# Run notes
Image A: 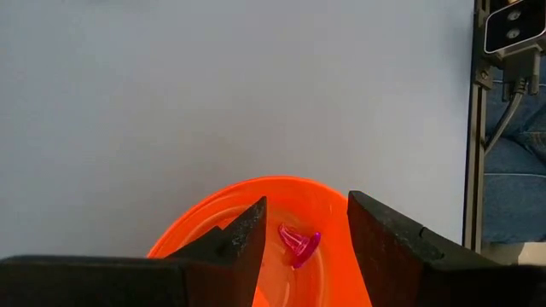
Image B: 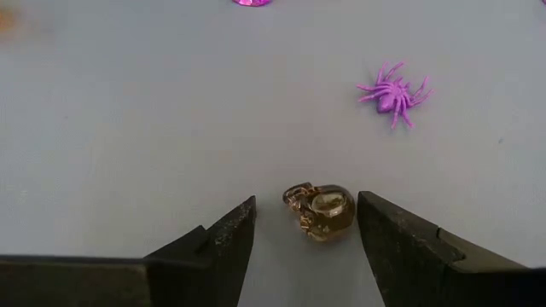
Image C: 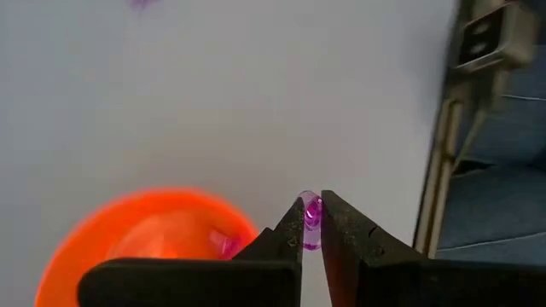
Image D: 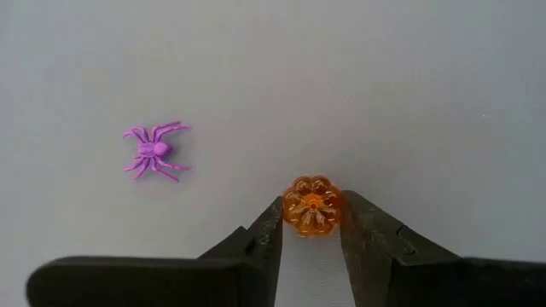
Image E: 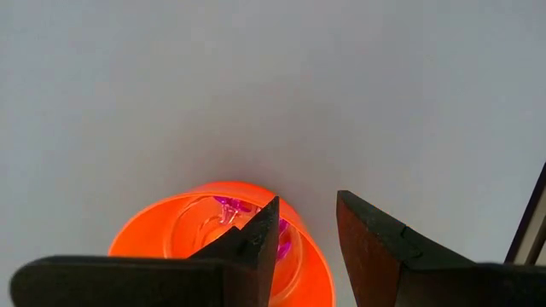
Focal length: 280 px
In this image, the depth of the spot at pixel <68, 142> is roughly 171 millimeters.
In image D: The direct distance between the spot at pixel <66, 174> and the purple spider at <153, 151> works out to 47 millimeters.
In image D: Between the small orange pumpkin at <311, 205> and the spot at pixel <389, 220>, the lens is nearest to the spot at pixel <389, 220>.
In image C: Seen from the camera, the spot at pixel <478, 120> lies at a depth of 225 millimeters.
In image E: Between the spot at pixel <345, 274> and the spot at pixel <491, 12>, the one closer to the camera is the spot at pixel <491, 12>.
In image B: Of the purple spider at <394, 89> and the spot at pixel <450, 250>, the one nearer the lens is the spot at pixel <450, 250>.
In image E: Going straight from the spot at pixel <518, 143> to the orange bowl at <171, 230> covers 215 millimeters.
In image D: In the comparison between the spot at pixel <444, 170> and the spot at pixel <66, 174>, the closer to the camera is the spot at pixel <444, 170>.
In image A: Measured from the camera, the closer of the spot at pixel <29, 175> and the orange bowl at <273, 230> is the spot at pixel <29, 175>.
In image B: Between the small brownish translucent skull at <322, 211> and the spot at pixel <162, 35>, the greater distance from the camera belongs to the spot at pixel <162, 35>.
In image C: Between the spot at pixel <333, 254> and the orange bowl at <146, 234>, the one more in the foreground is the spot at pixel <333, 254>.
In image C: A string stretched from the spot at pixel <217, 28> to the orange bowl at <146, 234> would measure 159 millimeters.
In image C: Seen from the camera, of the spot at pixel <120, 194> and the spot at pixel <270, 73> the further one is the spot at pixel <270, 73>.
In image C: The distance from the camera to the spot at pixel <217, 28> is 211 millimeters.
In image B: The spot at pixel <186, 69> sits 116 millimeters from the camera.
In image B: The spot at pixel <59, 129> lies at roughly 106 millimeters from the camera.
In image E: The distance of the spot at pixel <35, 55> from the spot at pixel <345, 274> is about 233 millimeters.
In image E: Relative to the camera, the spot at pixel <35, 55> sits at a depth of 158 millimeters.
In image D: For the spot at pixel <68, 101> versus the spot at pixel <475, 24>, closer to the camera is the spot at pixel <475, 24>.
